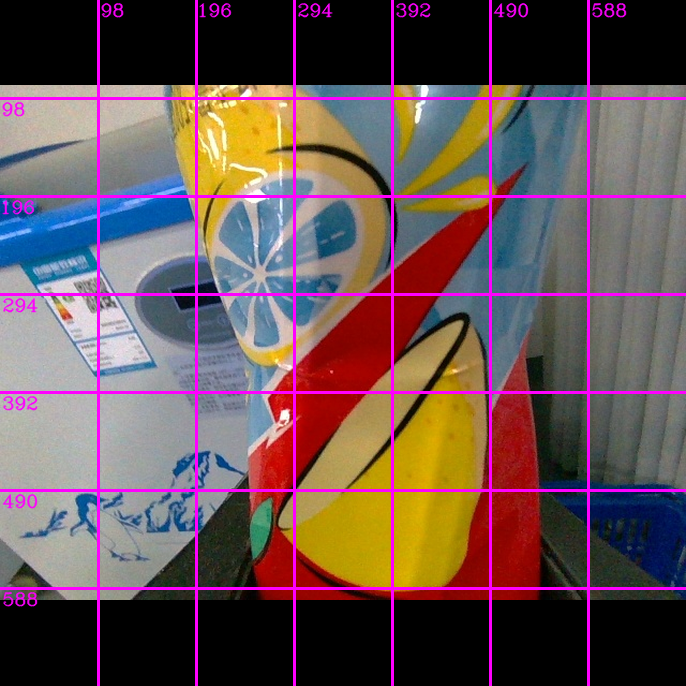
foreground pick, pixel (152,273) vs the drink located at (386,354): The drink located at (386,354).
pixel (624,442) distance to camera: 26.2 inches.
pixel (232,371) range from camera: 14.1 inches.
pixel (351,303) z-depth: 2.3 inches.
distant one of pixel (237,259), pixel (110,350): Pixel (110,350).
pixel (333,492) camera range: 2.4 inches.
